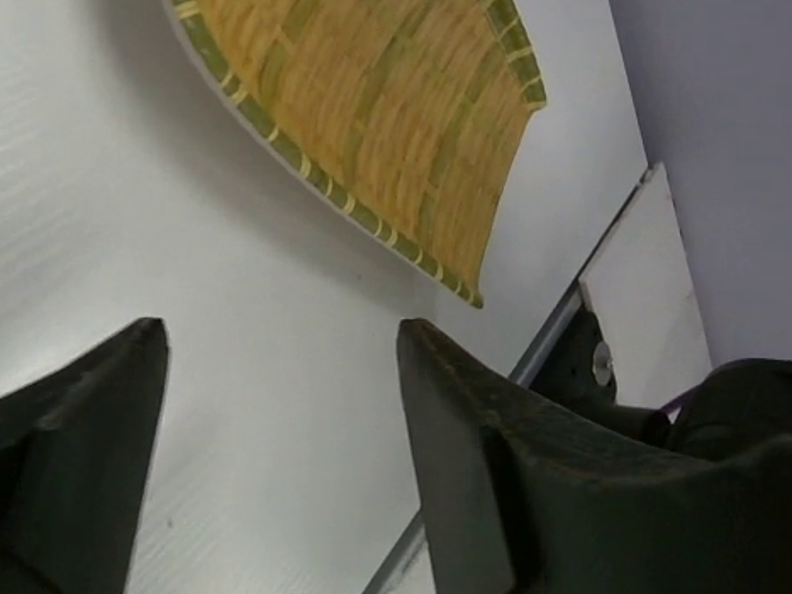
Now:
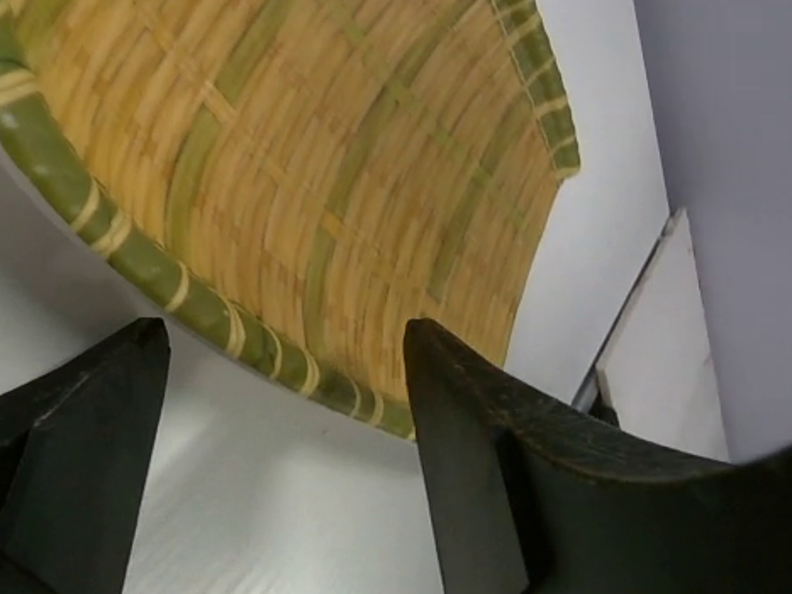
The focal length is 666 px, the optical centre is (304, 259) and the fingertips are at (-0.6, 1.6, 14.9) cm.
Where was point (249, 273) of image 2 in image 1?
[308, 143]
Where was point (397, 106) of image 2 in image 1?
[403, 50]
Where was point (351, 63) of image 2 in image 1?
[370, 20]
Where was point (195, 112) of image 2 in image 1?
[271, 44]
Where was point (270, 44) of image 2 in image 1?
[315, 5]
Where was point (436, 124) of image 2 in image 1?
[432, 64]
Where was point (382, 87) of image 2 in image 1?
[392, 37]
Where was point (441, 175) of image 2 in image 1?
[437, 100]
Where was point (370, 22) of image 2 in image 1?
out of view
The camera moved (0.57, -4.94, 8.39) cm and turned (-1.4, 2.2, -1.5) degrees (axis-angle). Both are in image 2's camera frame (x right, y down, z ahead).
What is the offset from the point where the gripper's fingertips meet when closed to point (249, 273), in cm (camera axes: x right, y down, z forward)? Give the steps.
In image 1: (308, 143)
Lens distortion: small
Corrected for the turn = (308, 143) rotated by (1.4, -2.2, 1.5) degrees = (286, 126)
Shift in y = 126 - 273 = -147 px
Pixels from centre = 126 - 259 = -133 px
Depth = (focal length * move down - pixels from centre * move ahead) / shift = (666 * (-4.94) - (-133) * 8.39) / (-147) = (-3290.04 - (-1115.87)) / (-147) = -2174.17 / (-147) = 14.8 cm
Right of the camera = (x - centre x) * depth / focal length = (249 - 304) * 14.8 / 666 = -1.2 cm
Down from the camera = (y - centre y) * depth / focal length = (273 - 259) * 14.8 / 666 = 0.3 cm
From the fingertips = (right, down, depth) - fingertips = (-1.2, 0.3, 14.8) - (-0.6, 1.6, 14.9) = (-0.6, -1.3, -0.1) cm
Between the fingers? maybe
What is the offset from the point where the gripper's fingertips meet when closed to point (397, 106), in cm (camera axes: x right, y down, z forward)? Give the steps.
In image 1: (403, 50)
Lens distortion: small
Corrected for the turn = (403, 50) rotated by (1.4, -2.2, 1.5) degrees = (383, 35)
Shift in y = 35 - 106 = -71 px
Pixels from centre = 35 - 259 = -224 px
Depth = (focal length * move down - pixels from centre * move ahead) / shift = (666 * (-4.94) - (-224) * 8.39) / (-71) = (-3290.04 - (-1879.36)) / (-71) = -1410.68 / (-71) = 19.9 cm
Right of the camera = (x - centre x) * depth / focal length = (397 - 304) * 19.9 / 666 = 2.8 cm
Down from the camera = (y - centre y) * depth / focal length = (106 - 259) * 19.9 / 666 = -4.6 cm
From the fingertips = (right, down, depth) - fingertips = (2.8, -4.6, 19.9) - (-0.6, 1.6, 14.9) = (3.4, -6.2, 5.0) cm
Between the fingers? no
